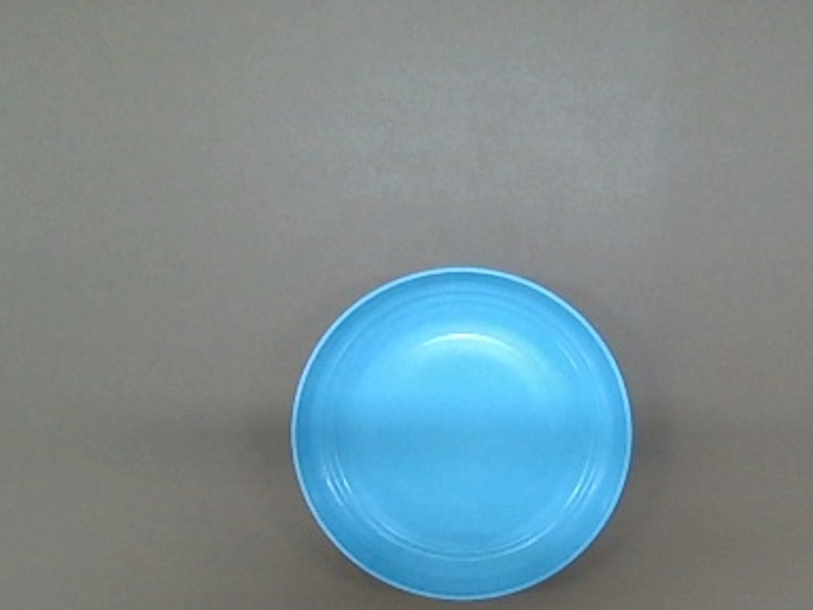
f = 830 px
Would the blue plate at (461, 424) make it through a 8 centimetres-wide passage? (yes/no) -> No.
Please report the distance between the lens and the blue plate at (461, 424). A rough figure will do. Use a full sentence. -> The depth of the blue plate at (461, 424) is 50 centimetres.
